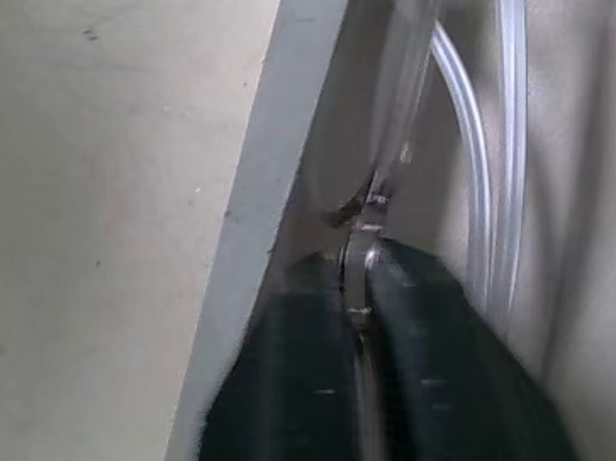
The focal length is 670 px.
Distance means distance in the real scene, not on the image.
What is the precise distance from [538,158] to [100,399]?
0.106m

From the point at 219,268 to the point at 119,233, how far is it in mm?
64

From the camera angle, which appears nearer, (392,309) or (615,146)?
(392,309)

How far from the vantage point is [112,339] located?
150 millimetres

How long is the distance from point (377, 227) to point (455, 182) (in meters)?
0.016

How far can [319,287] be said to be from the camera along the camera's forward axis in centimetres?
8.2

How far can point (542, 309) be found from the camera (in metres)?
0.115

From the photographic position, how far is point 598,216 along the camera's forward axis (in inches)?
4.56

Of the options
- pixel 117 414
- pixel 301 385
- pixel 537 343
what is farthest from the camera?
pixel 117 414

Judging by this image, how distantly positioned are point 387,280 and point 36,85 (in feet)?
0.429

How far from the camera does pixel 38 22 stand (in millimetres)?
179

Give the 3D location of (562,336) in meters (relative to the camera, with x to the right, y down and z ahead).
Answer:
(0.043, 0.018, 0.114)

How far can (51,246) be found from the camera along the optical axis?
0.528 ft

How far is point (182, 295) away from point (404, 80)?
6.9 centimetres

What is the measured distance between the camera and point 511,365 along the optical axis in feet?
0.230

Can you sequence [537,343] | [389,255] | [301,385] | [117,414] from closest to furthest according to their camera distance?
[301,385]
[389,255]
[537,343]
[117,414]

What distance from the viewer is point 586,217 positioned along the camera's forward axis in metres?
0.116

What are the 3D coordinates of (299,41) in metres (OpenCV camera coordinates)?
(-0.002, -0.030, 0.106)

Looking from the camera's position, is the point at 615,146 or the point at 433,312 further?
the point at 615,146

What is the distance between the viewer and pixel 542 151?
118 mm

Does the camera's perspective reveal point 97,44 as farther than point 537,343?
Yes

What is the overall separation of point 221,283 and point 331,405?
39 mm

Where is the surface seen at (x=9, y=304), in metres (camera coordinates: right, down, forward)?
(-0.074, 0.018, 0.162)
